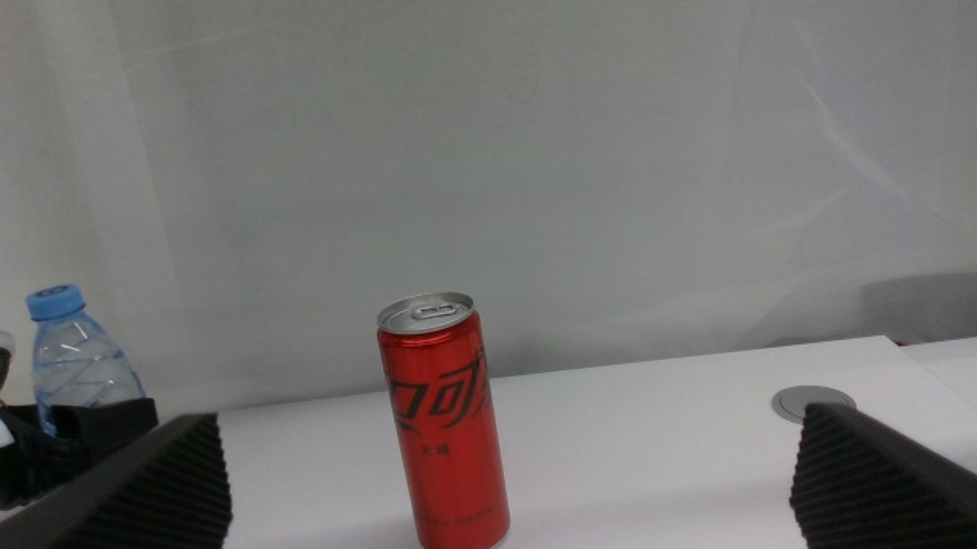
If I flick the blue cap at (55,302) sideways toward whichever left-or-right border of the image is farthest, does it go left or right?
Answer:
right
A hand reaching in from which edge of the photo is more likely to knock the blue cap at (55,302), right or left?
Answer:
left
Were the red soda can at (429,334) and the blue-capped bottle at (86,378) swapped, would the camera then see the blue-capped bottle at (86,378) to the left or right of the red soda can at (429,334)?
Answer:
right
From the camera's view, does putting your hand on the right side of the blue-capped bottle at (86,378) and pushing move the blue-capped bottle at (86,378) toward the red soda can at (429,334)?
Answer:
no
